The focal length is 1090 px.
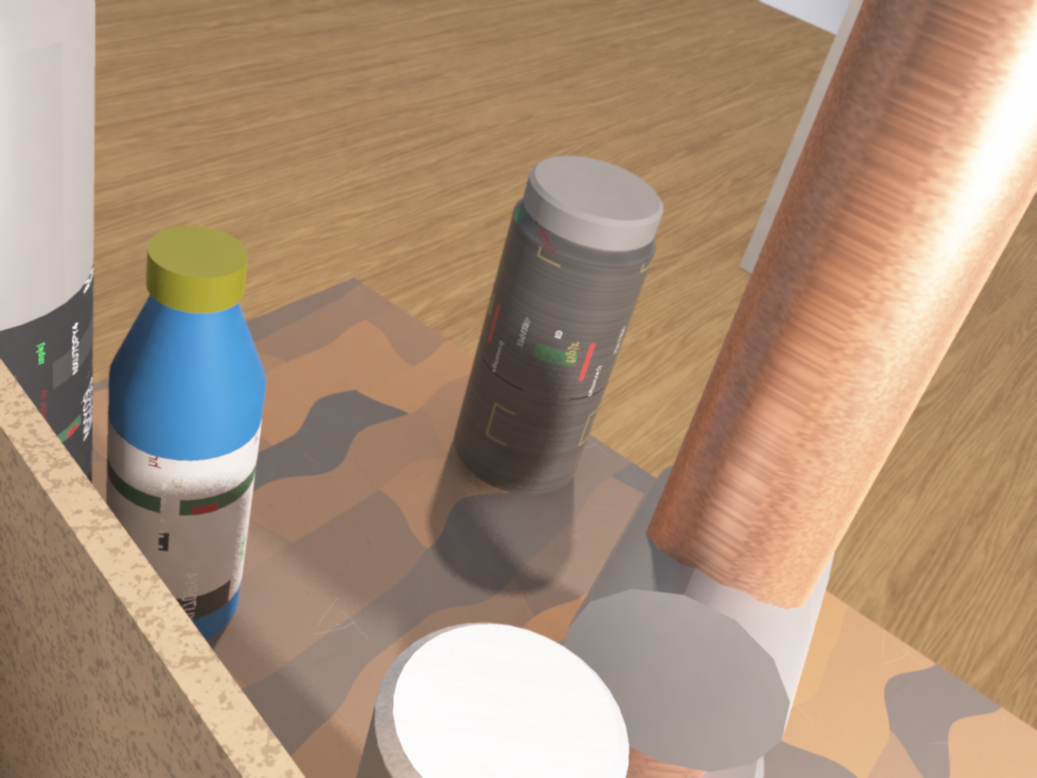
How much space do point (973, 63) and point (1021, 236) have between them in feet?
10.759

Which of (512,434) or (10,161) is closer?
(10,161)

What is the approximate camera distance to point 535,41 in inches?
138.12

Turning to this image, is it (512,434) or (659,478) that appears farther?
(512,434)

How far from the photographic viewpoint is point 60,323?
0.311 meters

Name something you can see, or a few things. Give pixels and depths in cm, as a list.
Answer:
- bottle [188, 422]: 34.5 cm

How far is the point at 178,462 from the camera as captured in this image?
354 millimetres

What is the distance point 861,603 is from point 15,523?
5.455 feet

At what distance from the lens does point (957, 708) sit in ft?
1.583

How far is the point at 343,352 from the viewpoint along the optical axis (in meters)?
0.583

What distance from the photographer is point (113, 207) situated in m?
2.144

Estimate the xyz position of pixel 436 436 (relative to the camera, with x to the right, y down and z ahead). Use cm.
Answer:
(-4.1, 2.4, 54.5)

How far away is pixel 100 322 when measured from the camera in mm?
1851

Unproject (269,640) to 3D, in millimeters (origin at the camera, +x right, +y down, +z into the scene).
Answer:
(-97, 98, 423)

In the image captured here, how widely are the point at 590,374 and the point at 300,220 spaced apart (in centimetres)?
189.1

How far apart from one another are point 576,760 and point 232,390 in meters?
0.163

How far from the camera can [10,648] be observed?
292 mm

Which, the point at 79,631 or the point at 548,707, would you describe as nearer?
the point at 79,631
